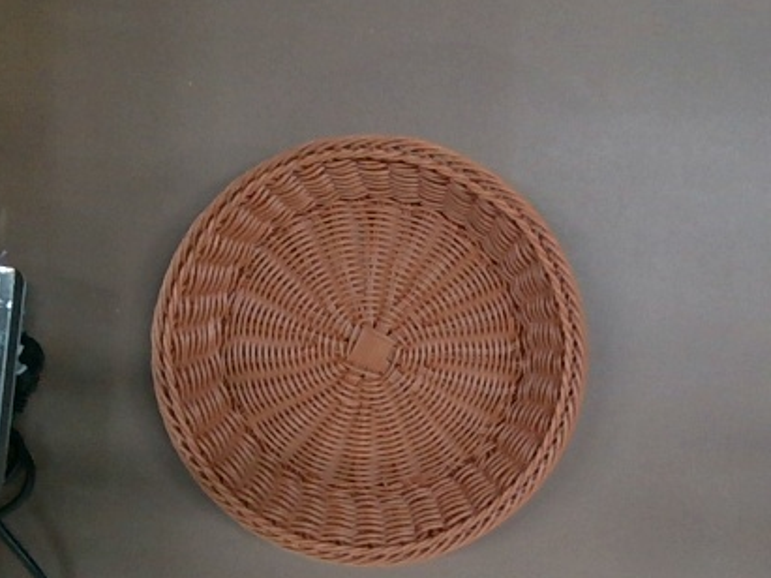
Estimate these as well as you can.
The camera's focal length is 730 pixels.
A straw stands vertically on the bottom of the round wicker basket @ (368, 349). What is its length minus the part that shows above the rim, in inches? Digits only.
1.8
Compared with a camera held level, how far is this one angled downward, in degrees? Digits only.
87
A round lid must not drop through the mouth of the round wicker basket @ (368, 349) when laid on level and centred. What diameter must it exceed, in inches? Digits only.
10.8
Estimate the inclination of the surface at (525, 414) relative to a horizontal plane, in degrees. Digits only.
56
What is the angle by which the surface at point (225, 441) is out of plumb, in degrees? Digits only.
34
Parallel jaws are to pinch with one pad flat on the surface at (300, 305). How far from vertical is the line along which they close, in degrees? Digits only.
2
